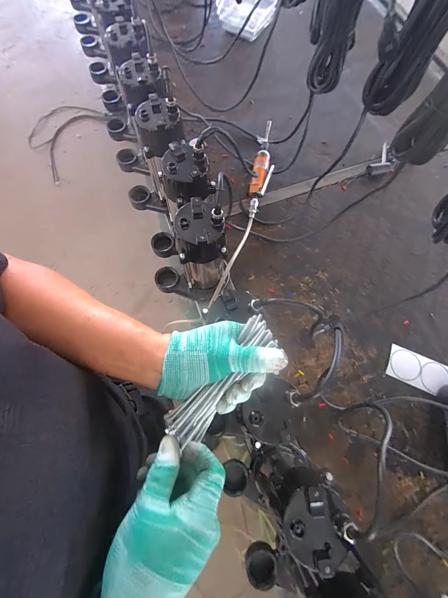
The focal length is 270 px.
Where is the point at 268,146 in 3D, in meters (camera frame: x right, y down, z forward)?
(0.127, -0.429, 0.754)

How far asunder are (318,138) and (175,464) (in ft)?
2.866

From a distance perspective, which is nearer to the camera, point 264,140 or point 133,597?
point 133,597

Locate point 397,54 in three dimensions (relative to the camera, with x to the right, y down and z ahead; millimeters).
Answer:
(232, -327, 358)

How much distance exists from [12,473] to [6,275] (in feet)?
0.728

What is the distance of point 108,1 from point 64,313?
0.780 metres

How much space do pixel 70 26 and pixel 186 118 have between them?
6.530ft

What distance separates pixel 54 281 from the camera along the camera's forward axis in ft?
1.053

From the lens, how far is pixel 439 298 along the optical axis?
0.637m

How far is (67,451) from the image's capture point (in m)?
0.226

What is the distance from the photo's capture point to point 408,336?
2.005ft

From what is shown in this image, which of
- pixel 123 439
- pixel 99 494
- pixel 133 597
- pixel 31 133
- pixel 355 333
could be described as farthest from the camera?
pixel 31 133

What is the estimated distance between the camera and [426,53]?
0.347m

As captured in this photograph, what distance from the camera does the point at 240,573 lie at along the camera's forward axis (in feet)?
3.584

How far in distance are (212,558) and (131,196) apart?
4.829 feet

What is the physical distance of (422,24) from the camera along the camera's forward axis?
0.326m

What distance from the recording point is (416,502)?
1.667 feet

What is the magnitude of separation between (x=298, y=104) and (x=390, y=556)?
1106 mm

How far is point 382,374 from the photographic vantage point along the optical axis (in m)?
0.589

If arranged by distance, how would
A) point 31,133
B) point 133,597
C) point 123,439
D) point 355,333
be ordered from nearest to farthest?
1. point 133,597
2. point 123,439
3. point 355,333
4. point 31,133

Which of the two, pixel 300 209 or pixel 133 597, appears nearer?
pixel 133 597

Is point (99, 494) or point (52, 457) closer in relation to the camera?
point (52, 457)

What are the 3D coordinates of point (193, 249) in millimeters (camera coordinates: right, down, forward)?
(-53, -88, 470)
